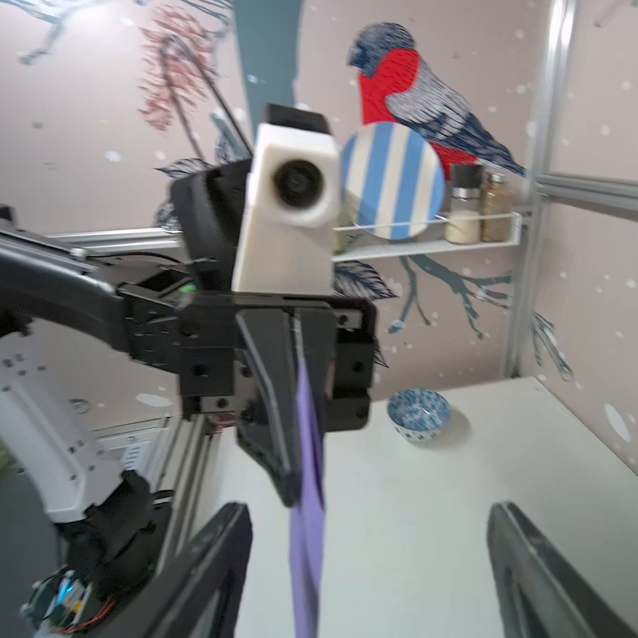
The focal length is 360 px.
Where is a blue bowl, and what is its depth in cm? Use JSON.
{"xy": [419, 414], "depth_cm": 72.1}
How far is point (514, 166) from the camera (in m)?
0.729
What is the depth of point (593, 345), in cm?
68.3
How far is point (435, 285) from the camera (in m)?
0.793
